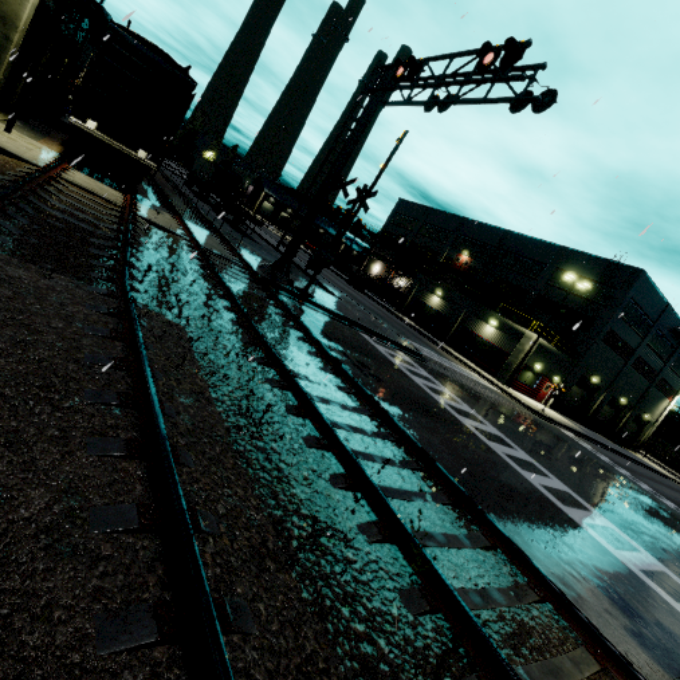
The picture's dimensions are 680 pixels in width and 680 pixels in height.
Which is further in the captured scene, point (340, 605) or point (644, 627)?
point (644, 627)

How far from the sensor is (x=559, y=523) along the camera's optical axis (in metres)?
9.02

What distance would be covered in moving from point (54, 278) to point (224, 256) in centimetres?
950

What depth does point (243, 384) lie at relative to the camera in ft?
21.2

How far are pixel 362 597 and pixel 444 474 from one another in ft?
11.2

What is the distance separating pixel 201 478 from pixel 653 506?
2347 centimetres

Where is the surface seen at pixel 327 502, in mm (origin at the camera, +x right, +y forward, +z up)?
(-116, 4611, -1743)

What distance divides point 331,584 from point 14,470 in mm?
2492

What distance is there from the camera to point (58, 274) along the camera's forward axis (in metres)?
6.61

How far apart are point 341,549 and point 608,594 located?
226 inches

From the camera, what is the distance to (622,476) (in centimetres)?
2376

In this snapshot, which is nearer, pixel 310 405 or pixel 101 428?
pixel 101 428

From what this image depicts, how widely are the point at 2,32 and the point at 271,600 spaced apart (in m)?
18.8

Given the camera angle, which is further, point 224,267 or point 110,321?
point 224,267

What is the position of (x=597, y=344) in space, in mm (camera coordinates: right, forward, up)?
(23985, 38526, -380)

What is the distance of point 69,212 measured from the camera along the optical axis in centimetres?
1006

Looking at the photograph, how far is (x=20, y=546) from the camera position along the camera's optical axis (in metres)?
2.53

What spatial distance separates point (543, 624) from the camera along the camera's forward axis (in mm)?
4593

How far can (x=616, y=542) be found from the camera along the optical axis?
33.1 ft

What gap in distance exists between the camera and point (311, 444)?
18.4 ft

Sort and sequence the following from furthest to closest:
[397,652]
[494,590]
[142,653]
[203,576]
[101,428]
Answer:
[494,590] > [101,428] > [397,652] > [203,576] > [142,653]

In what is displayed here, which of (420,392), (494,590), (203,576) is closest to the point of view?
(203,576)

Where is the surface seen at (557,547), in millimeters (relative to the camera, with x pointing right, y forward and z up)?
(3981, 7597, -3795)
